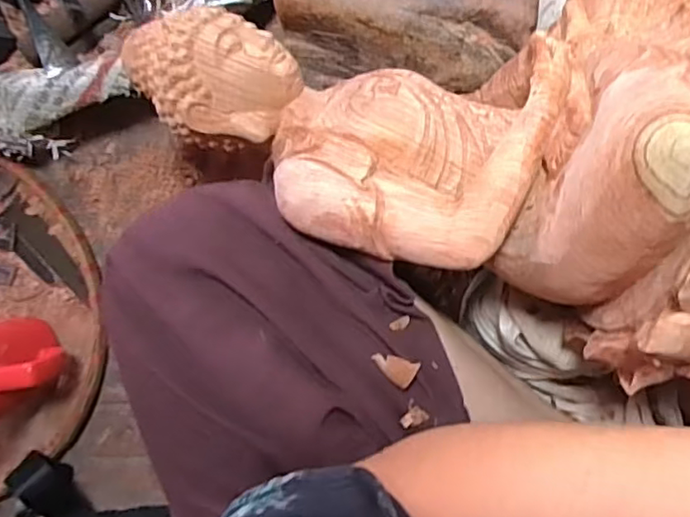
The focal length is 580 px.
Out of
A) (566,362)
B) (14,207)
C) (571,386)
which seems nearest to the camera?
(566,362)

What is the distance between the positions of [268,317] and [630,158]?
17.0 cm

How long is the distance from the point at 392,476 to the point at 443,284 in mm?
229

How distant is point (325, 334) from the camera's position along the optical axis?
290 mm

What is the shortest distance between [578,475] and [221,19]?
10.25 inches

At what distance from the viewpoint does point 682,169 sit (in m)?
0.176

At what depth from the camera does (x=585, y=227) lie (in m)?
0.217

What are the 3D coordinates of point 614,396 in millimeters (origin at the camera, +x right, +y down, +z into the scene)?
(171, 85, 365)

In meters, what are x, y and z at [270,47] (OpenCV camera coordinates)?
(-0.038, -0.111, 0.300)

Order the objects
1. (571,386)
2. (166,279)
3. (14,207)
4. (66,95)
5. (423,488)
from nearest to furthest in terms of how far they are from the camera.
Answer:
(423,488) < (166,279) < (571,386) < (66,95) < (14,207)

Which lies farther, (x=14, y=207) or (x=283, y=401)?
(x=14, y=207)

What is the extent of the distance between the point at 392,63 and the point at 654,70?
8.04 inches

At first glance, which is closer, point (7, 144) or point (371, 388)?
point (371, 388)

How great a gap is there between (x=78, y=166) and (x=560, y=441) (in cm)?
44.2

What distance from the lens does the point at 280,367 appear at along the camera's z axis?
0.904 feet

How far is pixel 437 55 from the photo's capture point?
0.349 m

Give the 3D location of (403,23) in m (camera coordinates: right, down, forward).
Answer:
(0.037, -0.145, 0.341)

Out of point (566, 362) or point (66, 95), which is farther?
point (66, 95)

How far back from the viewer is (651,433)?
0.188 meters

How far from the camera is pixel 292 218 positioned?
0.284m

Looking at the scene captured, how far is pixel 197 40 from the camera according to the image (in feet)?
0.950

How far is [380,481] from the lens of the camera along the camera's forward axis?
23.1cm

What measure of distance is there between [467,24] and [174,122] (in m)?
0.183
